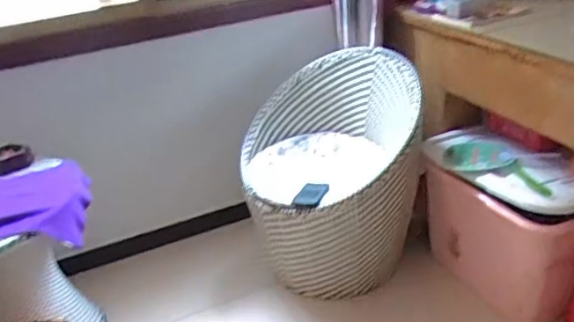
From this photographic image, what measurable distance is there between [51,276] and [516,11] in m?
1.702

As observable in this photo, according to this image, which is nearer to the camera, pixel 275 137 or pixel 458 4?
pixel 458 4

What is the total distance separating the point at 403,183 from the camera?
5.334ft

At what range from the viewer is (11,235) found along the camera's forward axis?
1246 millimetres

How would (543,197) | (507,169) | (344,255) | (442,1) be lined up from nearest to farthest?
(543,197) → (507,169) → (344,255) → (442,1)

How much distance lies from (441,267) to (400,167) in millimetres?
467

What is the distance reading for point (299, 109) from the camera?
6.729 feet

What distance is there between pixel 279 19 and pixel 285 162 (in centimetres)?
64.8

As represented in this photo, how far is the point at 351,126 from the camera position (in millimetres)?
1919

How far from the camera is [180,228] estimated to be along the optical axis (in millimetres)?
2159

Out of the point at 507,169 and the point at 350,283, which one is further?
the point at 350,283

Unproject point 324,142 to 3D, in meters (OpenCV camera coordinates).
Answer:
(0.136, -0.069, 1.937)

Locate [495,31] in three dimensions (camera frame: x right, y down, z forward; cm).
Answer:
(62.6, -39.1, 160.2)

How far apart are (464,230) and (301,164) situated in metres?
0.600

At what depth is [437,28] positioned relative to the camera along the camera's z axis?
176.1 centimetres

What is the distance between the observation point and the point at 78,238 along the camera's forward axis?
4.524 ft

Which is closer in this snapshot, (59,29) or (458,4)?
(59,29)

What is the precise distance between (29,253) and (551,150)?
1609 millimetres

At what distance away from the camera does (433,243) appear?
1.796m

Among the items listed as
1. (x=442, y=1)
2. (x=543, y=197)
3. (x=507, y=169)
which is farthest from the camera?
(x=442, y=1)

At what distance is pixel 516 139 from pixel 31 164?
154.9cm

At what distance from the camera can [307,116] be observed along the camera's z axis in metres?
2.042

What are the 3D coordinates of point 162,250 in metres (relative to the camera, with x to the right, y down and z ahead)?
(-0.516, 0.370, 2.206)
